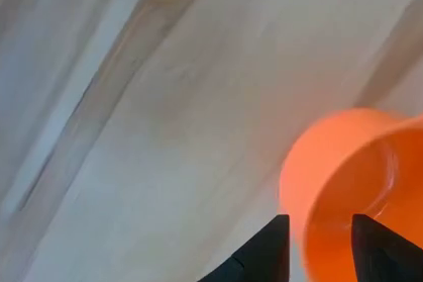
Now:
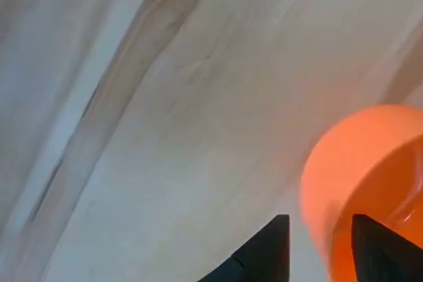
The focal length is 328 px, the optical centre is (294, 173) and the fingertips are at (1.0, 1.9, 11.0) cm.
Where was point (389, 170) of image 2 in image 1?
[361, 167]
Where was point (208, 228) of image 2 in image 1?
[192, 222]
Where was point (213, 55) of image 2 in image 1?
[200, 58]
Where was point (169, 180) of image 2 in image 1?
[155, 175]
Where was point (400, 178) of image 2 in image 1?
[371, 174]
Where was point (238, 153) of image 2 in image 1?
[221, 149]
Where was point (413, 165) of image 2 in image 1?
[383, 163]
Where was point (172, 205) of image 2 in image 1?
[157, 199]
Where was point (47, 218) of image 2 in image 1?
[36, 209]
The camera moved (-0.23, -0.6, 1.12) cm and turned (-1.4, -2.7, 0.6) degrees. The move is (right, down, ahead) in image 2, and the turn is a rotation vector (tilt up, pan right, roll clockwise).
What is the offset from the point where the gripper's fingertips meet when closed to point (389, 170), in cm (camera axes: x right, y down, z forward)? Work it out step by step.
Match in image 1: (361, 167)
Lens distortion: small
Corrected for the turn = (361, 167) rotated by (1.4, 2.7, -0.6) degrees = (377, 158)
Disparity in x = 377 − 389 = -12 px
Pixels from centre = 377 − 294 = 83 px
Depth = (focal length × move right − pixels from centre × move ahead) ÷ disparity = (328 × (-0.23) − 83 × 1.12) ÷ (-12) = (-75.44 − 92.96) ÷ (-12) = -168.4 ÷ (-12) = 14.0 cm
Right of the camera = (x − centre x) × depth ÷ focal length = (389 − 294) × 14.0 ÷ 328 = 4.1 cm
Down from the camera = (y − centre y) × depth ÷ focal length = (170 − 173) × 14.0 ÷ 328 = -0.1 cm
From the fingertips = (right, down, depth) − fingertips = (4.1, -0.1, 14.0) − (1.0, 1.9, 11.0) = (3.1, -2.0, 3.0) cm
Would closing now pinch that exact spot? no
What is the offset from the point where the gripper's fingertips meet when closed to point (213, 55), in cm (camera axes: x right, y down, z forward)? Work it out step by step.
Match in image 1: (200, 58)
Lens distortion: small
Corrected for the turn = (200, 58) rotated by (1.4, 2.7, -0.6) degrees = (215, 51)
Disparity in y = 51 − 55 = -4 px, too small to triangulate
Depth ≈ 12.6 cm
Right of the camera = (x − centre x) × depth ÷ focal length = (213 − 294) × 12.6 ÷ 328 = -3.1 cm
Down from the camera = (y − centre y) × depth ÷ focal length = (55 − 173) × 12.6 ÷ 328 = -4.5 cm
From the fingertips = (right, down, depth) − fingertips = (-3.1, -4.5, 12.6) − (1.0, 1.9, 11.0) = (-4.1, -6.4, 1.6) cm
Would closing now pinch that exact spot? no
